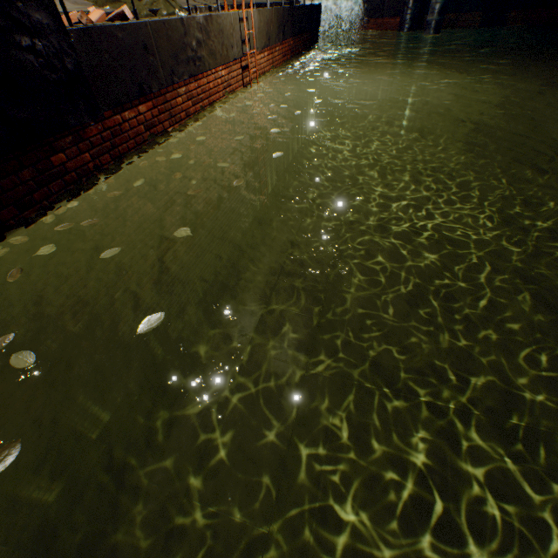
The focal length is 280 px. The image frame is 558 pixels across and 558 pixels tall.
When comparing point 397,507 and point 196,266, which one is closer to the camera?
point 397,507

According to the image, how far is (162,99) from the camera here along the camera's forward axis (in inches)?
153

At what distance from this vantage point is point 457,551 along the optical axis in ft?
12.5

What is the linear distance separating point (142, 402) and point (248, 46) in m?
7.15

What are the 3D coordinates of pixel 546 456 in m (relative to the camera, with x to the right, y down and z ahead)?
(4.18, 2.78, 4.37)

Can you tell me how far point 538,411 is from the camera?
484 centimetres

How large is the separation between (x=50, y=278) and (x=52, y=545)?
3.10 meters

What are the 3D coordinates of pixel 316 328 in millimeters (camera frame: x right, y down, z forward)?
(855, 1111, 6293)

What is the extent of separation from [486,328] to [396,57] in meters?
15.0

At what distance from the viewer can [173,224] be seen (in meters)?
4.57

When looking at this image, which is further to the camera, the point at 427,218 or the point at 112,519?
the point at 427,218

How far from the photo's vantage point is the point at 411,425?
15.7ft

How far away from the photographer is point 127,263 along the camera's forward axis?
377 cm

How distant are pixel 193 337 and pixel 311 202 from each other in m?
6.34

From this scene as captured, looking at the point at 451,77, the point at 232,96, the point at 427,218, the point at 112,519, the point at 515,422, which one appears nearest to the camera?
the point at 112,519

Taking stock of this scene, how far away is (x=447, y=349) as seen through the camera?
5.95m

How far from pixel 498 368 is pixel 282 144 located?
853 centimetres

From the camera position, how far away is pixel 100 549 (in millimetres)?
3434

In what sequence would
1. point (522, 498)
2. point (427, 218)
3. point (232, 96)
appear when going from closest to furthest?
point (522, 498)
point (232, 96)
point (427, 218)

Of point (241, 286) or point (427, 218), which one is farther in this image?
point (427, 218)

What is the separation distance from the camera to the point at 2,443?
2.83m

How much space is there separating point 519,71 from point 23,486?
22.5 m

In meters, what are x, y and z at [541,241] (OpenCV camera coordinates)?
(7.36, -1.04, 7.81)
